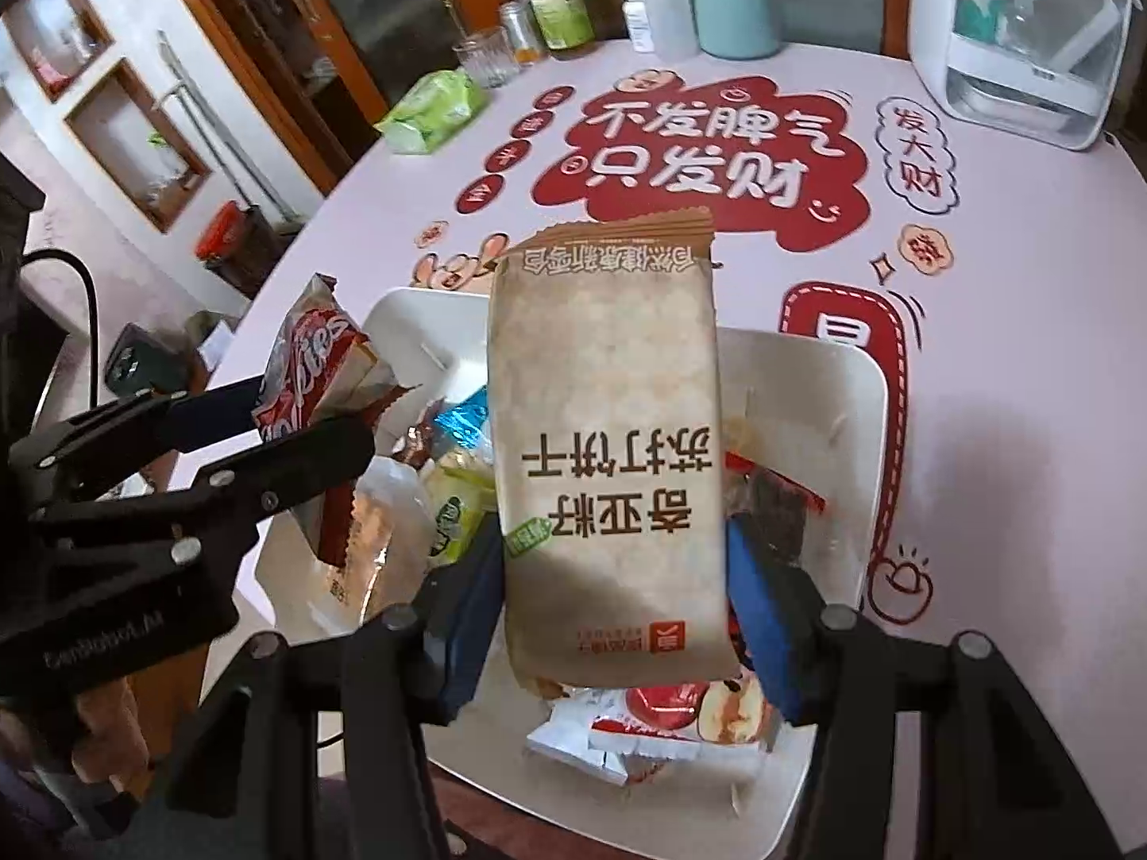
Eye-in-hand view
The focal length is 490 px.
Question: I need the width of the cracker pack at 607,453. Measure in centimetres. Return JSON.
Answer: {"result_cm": 5.5}

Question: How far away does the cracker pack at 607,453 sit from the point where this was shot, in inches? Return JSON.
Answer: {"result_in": 4.5}

